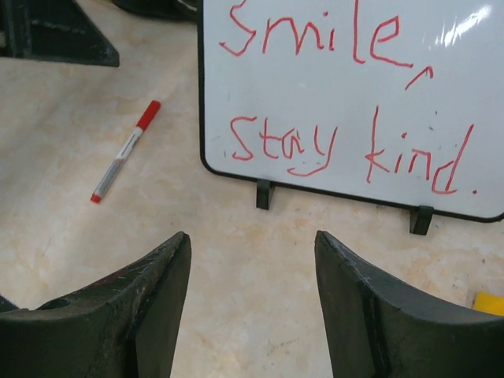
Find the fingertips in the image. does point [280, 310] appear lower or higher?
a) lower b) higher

a

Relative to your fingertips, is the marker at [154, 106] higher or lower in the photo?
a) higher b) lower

a

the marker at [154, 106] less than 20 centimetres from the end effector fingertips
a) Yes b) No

b

